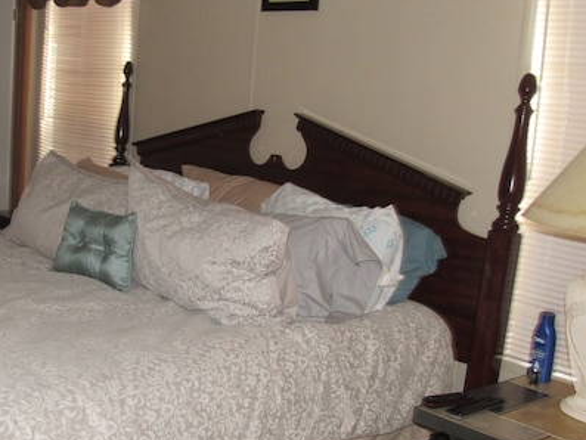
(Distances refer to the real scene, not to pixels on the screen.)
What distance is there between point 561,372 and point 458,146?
0.79 m

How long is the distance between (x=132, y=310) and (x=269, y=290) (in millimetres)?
400

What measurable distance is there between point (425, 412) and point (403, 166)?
97cm

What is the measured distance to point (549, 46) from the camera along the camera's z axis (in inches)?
97.1

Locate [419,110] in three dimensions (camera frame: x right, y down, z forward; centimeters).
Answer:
(43, -38, 275)

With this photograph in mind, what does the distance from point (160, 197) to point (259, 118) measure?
838mm

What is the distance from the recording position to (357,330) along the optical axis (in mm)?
2281

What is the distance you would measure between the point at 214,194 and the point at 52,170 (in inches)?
25.4

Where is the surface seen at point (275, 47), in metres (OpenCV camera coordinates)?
(-0.07, -0.69, 3.19)

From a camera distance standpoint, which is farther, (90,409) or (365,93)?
(365,93)

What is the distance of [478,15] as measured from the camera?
2.61m

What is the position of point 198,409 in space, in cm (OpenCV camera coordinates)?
(-22, 43, 179)

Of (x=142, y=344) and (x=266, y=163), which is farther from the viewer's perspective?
(x=266, y=163)

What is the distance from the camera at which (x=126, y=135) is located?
3765 millimetres

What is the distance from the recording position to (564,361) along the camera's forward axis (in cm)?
248

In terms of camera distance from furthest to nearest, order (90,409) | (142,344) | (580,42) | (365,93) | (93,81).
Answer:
(93,81) → (365,93) → (580,42) → (142,344) → (90,409)

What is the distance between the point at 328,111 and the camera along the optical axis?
300 centimetres

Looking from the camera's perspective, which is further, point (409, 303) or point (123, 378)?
point (409, 303)

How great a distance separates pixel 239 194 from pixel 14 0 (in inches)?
87.3

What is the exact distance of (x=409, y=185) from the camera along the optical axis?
8.83 feet

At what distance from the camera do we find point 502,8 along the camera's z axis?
8.39 ft

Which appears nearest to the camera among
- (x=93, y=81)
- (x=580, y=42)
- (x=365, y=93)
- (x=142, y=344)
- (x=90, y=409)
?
(x=90, y=409)

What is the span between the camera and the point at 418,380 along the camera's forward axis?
7.92 ft
